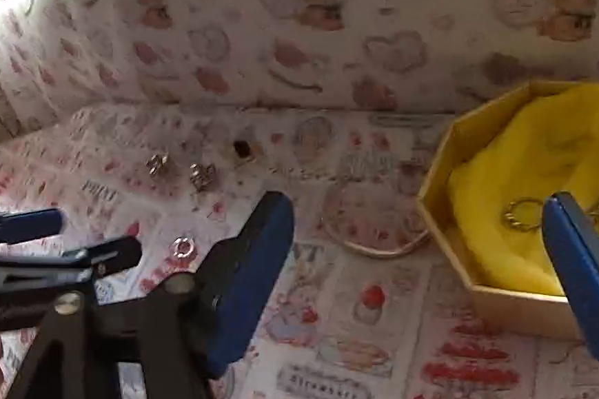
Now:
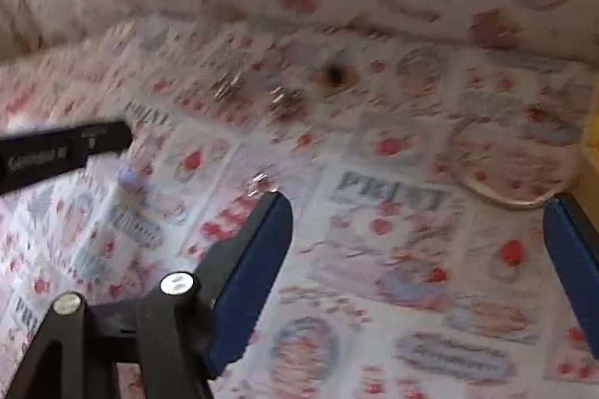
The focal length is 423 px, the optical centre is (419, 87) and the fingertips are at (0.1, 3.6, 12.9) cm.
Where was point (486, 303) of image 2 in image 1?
[349, 341]
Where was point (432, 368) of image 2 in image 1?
[304, 395]
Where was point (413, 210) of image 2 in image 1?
[295, 262]
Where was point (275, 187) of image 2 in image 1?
[193, 248]
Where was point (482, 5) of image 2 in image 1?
[352, 75]
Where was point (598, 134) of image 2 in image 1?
[437, 187]
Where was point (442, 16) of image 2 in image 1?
[325, 88]
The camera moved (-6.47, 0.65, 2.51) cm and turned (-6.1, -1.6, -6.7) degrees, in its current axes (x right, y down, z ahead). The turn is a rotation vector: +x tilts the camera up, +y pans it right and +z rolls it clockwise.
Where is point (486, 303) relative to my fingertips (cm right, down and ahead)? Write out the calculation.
In image 1: (349, 341)
Lens distortion: too large to triangulate
Estimated depth ≈ 14.9 cm
Right of the camera ≈ 2.6 cm
Down from the camera ≈ 8.5 cm
Offset = (right, down, depth) − fingertips = (2.6, 8.5, 14.9) − (0.1, 3.6, 12.9) = (2.5, 4.9, 2.0) cm
Between the fingers? no
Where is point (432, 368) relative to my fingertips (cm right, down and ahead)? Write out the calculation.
In image 1: (304, 395)
Lens distortion: too large to triangulate
Estimated depth ≈ 13.3 cm
Right of the camera ≈ 0.5 cm
Down from the camera ≈ 10.5 cm
Offset = (right, down, depth) − fingertips = (0.5, 10.5, 13.3) − (0.1, 3.6, 12.9) = (0.4, 6.9, 0.4) cm
Between the fingers? no
